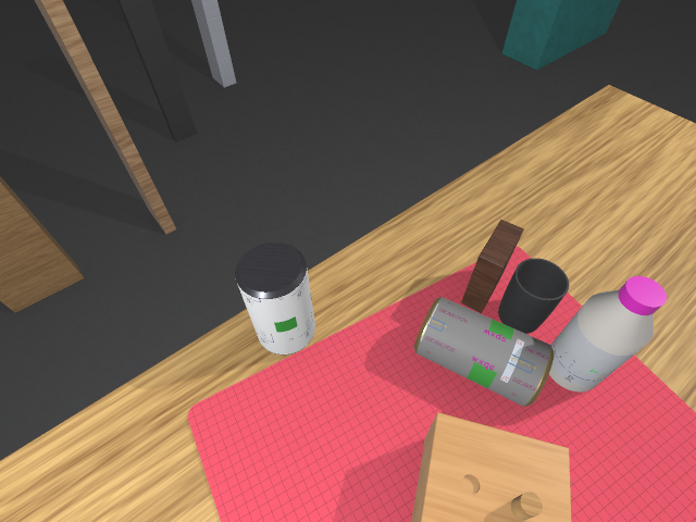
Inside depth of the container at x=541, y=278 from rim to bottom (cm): 6.8
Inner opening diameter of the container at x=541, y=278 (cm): 4.9
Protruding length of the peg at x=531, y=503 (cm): 2.2
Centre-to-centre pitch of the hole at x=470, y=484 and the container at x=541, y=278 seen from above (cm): 21.8
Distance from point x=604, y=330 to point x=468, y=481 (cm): 17.2
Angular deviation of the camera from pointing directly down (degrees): 38
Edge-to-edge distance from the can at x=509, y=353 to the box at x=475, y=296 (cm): 3.0
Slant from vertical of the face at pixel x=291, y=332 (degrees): 0
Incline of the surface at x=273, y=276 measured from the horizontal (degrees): 0
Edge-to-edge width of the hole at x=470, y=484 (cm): 1.3
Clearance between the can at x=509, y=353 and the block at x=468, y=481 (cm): 4.6
